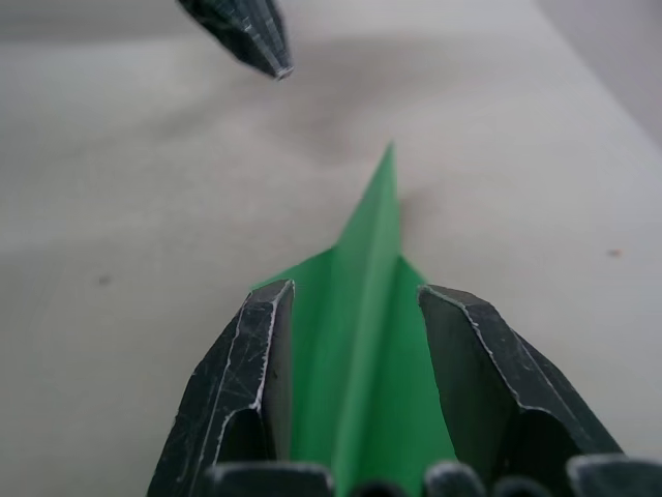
Question: How far off is the surface at (290, 118) from whoever took this picture, in mm? Leave out the unit.
Answer: 207

Question: how far is it the surface at (330, 171) to the surface at (290, 118)
(in mm) Leave out the unit.
Answer: 39

Question: How far off is the surface at (429, 225) from the surface at (205, 113), in mm? Leave out the unit.
Answer: 126

Question: Please report the distance between the lens and the surface at (490, 362). (in mm) Leave out the unit.
Answer: 66

